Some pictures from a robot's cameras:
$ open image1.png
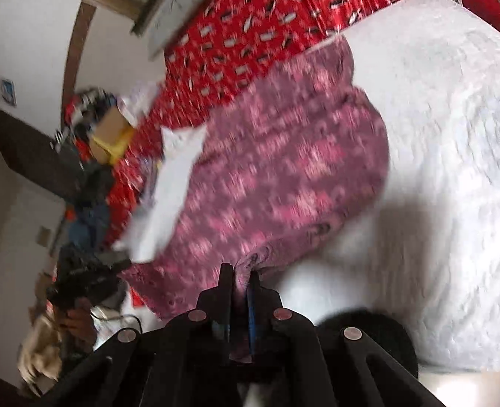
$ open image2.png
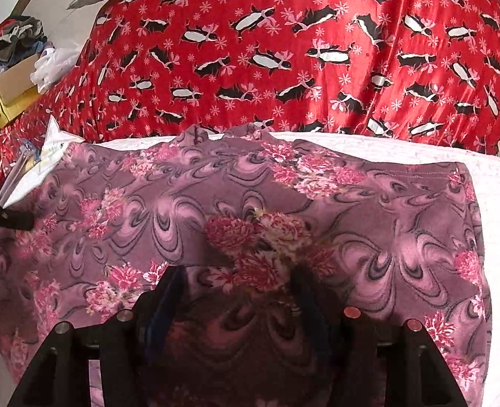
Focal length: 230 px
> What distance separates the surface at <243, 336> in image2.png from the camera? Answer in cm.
Approximately 8.7 cm.
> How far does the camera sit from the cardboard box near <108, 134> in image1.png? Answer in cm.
Its depth is about 100.2 cm.
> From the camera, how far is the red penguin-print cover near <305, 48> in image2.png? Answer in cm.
The camera is 23.2 cm from the red penguin-print cover near <305, 48> in image2.png.
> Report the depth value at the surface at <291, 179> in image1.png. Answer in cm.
Looks like 29.8 cm.
